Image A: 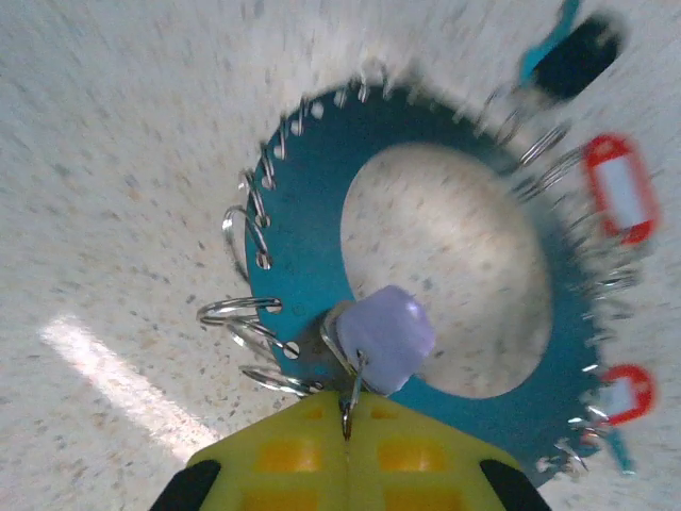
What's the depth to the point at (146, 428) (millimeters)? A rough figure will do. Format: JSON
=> {"result_mm": 165}
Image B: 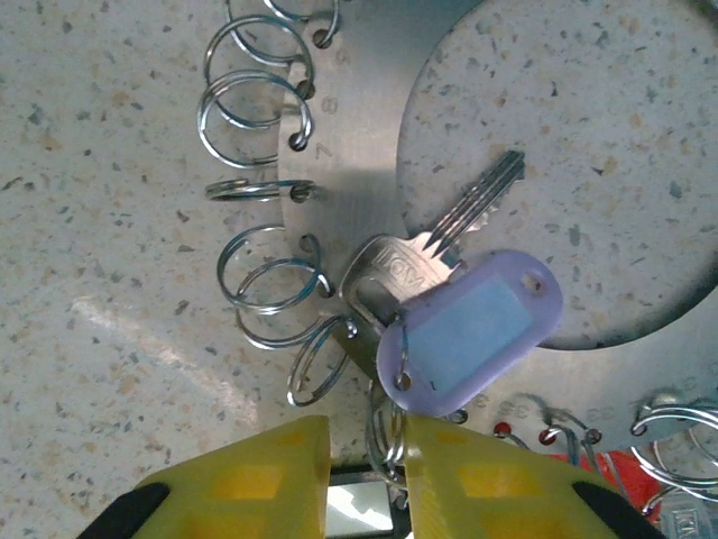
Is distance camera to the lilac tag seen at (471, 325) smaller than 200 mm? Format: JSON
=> {"result": true}
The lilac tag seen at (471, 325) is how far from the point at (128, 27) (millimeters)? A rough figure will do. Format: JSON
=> {"result_mm": 103}
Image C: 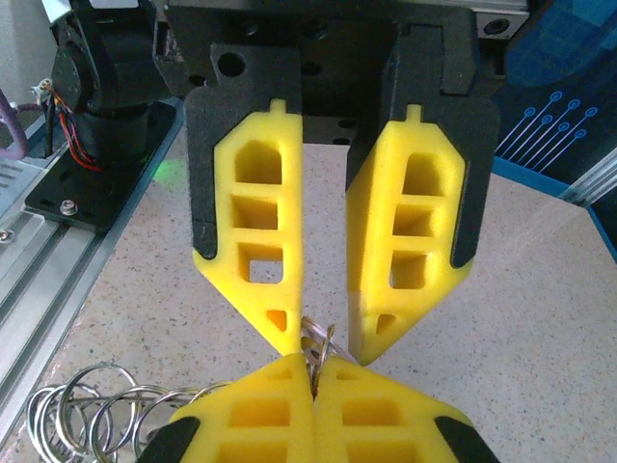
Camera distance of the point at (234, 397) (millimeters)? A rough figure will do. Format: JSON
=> {"result_mm": 71}
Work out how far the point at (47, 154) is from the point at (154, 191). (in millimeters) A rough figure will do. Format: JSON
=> {"result_mm": 106}
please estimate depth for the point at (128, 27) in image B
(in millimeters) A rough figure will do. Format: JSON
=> {"result_mm": 97}
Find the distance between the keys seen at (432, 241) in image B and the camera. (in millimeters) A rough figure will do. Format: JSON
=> {"result_mm": 105}
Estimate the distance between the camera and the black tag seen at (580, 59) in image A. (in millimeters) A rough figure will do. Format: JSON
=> {"result_mm": 183}
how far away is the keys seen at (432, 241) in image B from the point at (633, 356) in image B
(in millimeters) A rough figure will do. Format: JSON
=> {"result_mm": 60}
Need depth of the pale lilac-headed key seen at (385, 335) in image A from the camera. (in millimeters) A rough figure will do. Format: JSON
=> {"result_mm": 123}
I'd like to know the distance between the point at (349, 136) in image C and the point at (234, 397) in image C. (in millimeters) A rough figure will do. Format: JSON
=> {"result_mm": 96}
